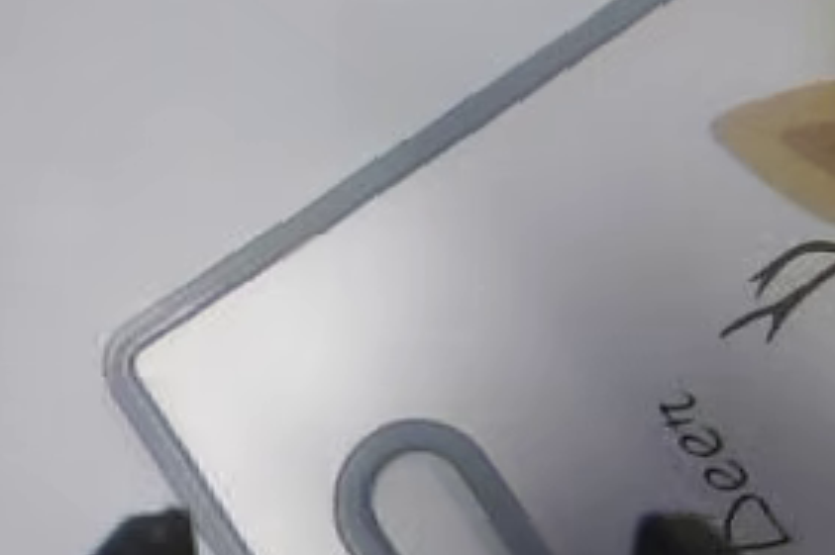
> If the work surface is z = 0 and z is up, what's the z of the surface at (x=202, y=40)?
0.0 inches
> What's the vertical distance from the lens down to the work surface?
14.2 inches
